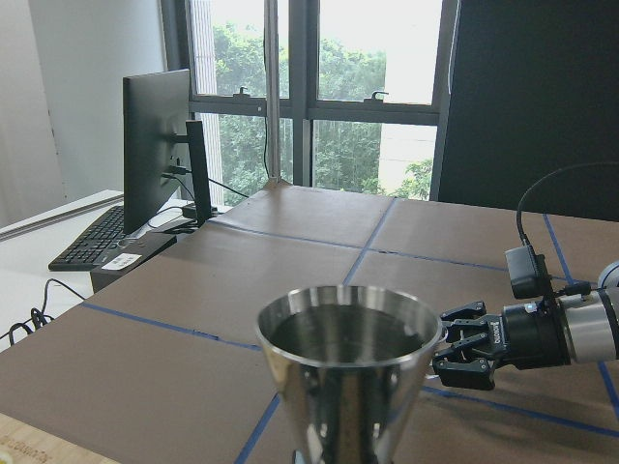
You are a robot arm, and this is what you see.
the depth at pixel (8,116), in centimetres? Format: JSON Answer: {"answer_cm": 211.1}
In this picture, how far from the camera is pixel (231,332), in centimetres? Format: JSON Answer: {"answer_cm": 69.0}
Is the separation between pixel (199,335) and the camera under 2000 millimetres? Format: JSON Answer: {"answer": true}
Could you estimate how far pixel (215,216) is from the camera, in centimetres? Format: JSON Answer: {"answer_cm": 122.9}
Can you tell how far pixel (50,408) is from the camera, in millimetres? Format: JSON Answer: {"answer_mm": 538}
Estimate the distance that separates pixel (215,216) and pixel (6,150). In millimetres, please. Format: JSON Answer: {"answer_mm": 1591}
